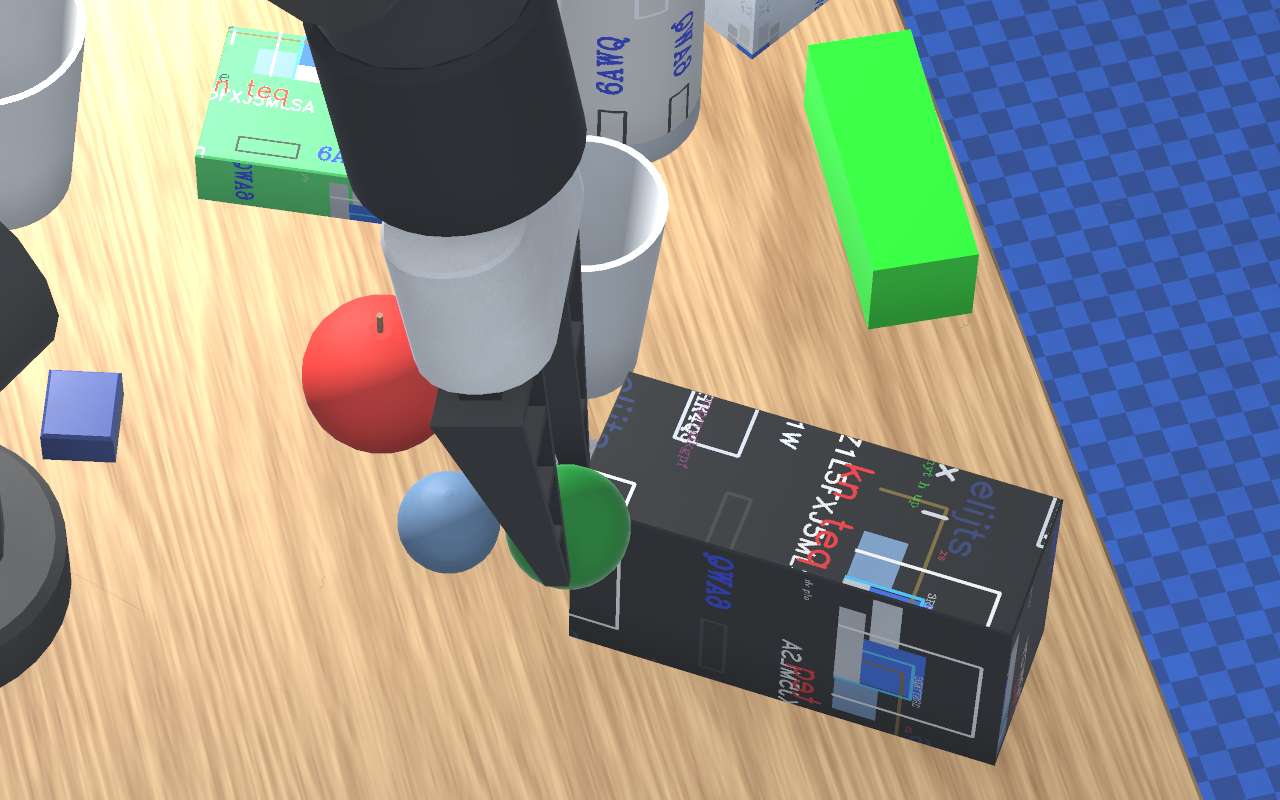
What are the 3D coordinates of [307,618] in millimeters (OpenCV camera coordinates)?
(-129, 84, 2077)

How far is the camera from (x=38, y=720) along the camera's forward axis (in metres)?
2.048

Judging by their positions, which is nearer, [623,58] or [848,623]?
[848,623]

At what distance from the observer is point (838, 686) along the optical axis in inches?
80.18

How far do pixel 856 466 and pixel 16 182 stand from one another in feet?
1.235

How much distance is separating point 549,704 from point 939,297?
0.241 m

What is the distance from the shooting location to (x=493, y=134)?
1524 millimetres

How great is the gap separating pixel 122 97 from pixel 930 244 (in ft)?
1.137

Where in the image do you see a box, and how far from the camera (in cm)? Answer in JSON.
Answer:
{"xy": [821, 568], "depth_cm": 198.4}

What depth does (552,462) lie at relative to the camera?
1.647m

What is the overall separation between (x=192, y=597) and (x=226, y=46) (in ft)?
0.827

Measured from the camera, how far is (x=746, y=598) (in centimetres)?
201.0

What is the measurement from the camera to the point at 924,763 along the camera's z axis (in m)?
2.044

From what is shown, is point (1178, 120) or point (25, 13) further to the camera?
point (1178, 120)

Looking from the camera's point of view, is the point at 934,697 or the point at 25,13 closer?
the point at 934,697

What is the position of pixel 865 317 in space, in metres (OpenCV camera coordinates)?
(0.091, -0.033, 2.163)

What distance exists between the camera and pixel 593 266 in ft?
6.741

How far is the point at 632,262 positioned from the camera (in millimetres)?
2059
